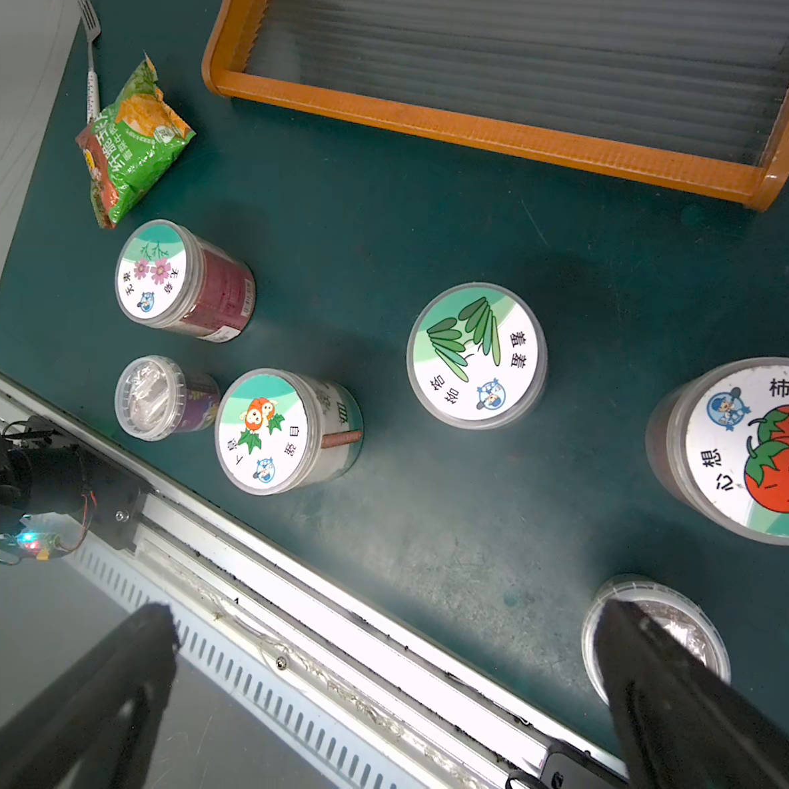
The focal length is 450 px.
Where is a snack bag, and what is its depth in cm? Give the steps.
Location: (134, 140)
Edge pixels: (97, 118), (162, 174)
Apparent size = √((162 − 97)² + (174 − 118)²) = 86 px
True size ≈ 9.7 cm
Depth = focal length × true size / apparent size = 450 × 9.7 / 86 = 50.8 cm
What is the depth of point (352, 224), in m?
0.413
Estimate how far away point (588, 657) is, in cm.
25.0
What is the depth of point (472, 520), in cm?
34.5
